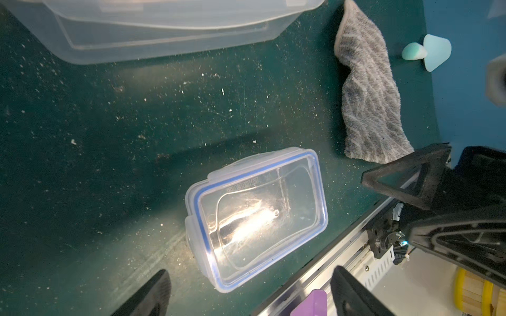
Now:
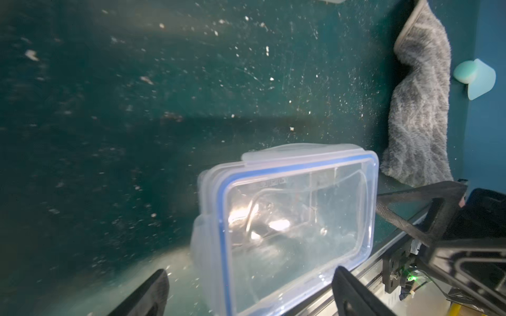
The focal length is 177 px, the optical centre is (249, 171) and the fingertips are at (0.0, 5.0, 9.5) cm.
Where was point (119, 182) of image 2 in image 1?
[136, 207]
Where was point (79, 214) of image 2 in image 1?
[114, 232]
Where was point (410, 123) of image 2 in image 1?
[362, 110]
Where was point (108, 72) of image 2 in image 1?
[117, 138]
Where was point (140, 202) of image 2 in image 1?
[151, 217]
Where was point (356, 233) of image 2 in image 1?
[313, 210]
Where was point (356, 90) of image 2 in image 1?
[306, 97]
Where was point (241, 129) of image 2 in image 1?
[214, 152]
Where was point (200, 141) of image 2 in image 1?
[185, 167]
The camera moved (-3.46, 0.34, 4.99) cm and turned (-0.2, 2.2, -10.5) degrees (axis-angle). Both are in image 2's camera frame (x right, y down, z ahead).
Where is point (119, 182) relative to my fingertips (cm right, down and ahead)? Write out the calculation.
Same point in image 1: (136, 207)
Lens distortion: small
Corrected for the turn = (136, 207) rotated by (0.2, -2.2, 10.5) degrees = (121, 185)
Disparity in y = 185 - 182 = 3 px, too small to triangulate
Depth by eye ~ 10.4 cm
Right of the camera = (x - centre x) * depth / focal length = (119 - 249) * 10.4 / 177 = -7.6 cm
Down from the camera = (y - centre y) * depth / focal length = (182 - 171) * 10.4 / 177 = 0.6 cm
Offset = (right, down, depth) - fingertips = (-7.6, 0.6, 10.4) - (0.0, 5.0, 9.5) = (-7.6, -4.4, 0.9) cm
Between the fingers? no
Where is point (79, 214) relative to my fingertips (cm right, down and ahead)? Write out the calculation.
Same point in image 1: (114, 232)
Lens distortion: small, but non-square pixels can throw off triangulation
Depth by eye ~ 9.7 cm
Right of the camera ~ -9.3 cm
Down from the camera ~ 2.2 cm
Offset = (right, down, depth) - fingertips = (-9.3, 2.2, 9.7) - (0.0, 5.0, 9.5) = (-9.3, -2.8, 0.2) cm
Between the fingers? no
